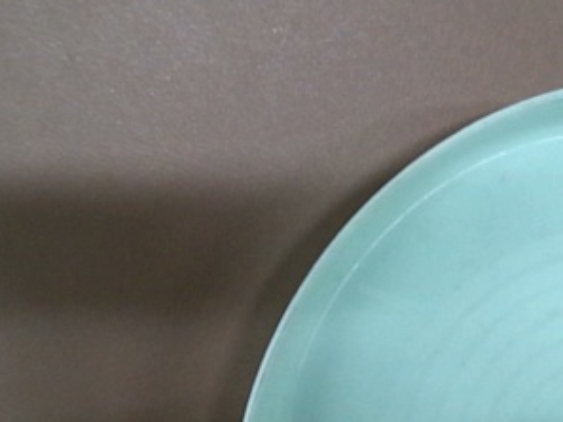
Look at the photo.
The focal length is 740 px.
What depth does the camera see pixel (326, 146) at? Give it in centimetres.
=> 16.1 cm
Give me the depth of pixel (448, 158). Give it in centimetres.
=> 16.0 cm
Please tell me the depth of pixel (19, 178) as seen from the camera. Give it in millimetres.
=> 153 mm
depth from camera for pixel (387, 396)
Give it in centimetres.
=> 16.8 cm
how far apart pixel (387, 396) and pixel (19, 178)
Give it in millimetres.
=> 93 mm
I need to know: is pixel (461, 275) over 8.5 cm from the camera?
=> Yes
